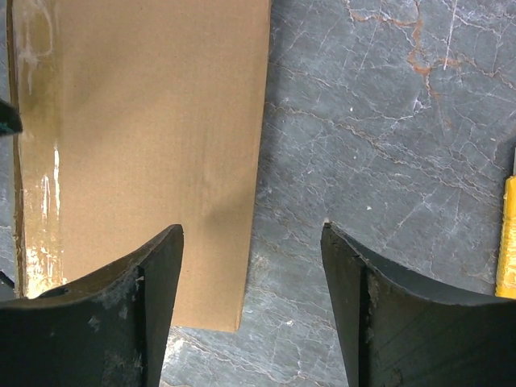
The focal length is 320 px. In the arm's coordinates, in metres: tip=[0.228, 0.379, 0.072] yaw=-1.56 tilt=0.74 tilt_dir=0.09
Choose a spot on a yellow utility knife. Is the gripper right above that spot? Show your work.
Yellow utility knife: at (505, 273)
Going straight down, the gripper lands at: (255, 218)
Offset right in the image ≈ 0.154 m
Offset up in the image ≈ -0.039 m
Image right, in the arm's axes = (cos(yaw), sin(yaw)) = (cos(-1.56), sin(-1.56)) = (0.011, -1.000)
Image up, in the arm's axes = (-sin(yaw), cos(yaw)) = (1.000, 0.011)
Move = offset right × image right + offset up × image up = 0.154 × (0.011, -1.000) + (-0.039) × (1.000, 0.011) = (-0.037, -0.154) m
Target = tip + move = (0.228, 0.379) + (-0.037, -0.154) = (0.191, 0.225) m
Length of the move = √((-0.037)² + (-0.154)²) = 0.158 m
Lined up (within 0.02 m)? 0.158 ≥ 0.02, so no
